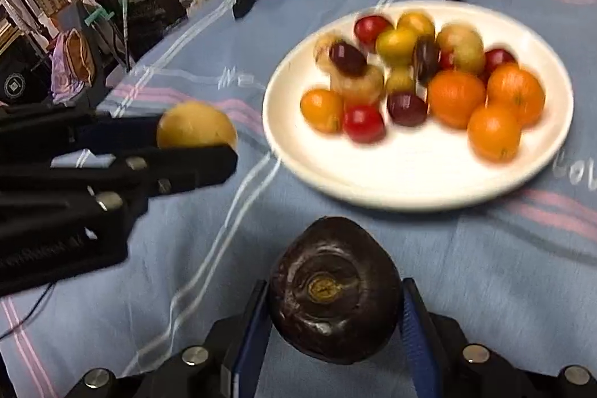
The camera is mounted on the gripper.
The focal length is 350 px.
If a photographer sorted just the dark purple-brown fruit at (334, 286) and the dark purple fruit at (346, 57) into near and far layers, would the dark purple fruit at (346, 57) go in the background or the foreground?
A) the foreground
B) the background
B) the background

With y measured downward from the top of the image, whose center has the higher y number, the dark purple-brown fruit at (334, 286) or the dark purple fruit at (346, 57)?
A) the dark purple-brown fruit
B) the dark purple fruit
A) the dark purple-brown fruit

Plotting raw top-origin pixel (x, y) centers on a standard y-up chart, which point sits nearer the chart's top, the dark purple fruit at (346, 57) or the dark purple-brown fruit at (334, 286)?
A) the dark purple-brown fruit
B) the dark purple fruit
A) the dark purple-brown fruit

